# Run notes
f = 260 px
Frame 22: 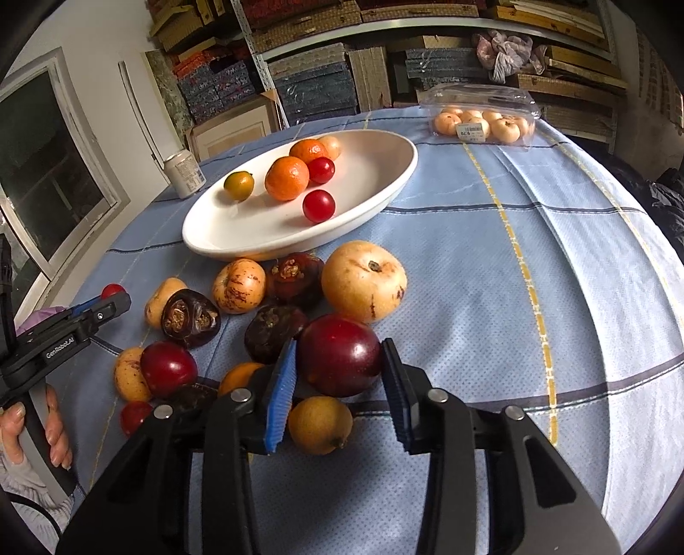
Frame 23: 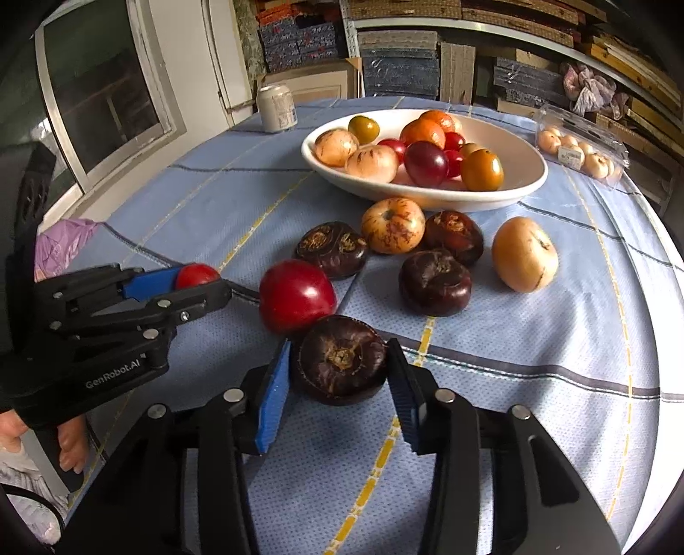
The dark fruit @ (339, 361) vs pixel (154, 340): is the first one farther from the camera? yes
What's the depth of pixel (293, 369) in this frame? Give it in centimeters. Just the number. 11.1
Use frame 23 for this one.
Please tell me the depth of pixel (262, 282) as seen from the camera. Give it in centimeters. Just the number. 13.1
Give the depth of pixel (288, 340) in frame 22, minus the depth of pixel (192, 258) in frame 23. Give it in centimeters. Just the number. -9.2
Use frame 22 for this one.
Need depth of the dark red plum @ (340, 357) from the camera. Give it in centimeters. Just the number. 10.9
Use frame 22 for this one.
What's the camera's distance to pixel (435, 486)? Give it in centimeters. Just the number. 4.2
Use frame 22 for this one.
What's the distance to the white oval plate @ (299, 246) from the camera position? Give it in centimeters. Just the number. 17.4
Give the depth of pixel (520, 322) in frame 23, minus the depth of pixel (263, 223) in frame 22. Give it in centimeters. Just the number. -12.4
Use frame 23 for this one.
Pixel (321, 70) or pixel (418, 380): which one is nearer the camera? pixel (418, 380)
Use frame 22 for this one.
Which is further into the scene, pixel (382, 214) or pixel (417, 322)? pixel (382, 214)
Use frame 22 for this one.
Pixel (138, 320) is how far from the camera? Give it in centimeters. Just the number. 21.7
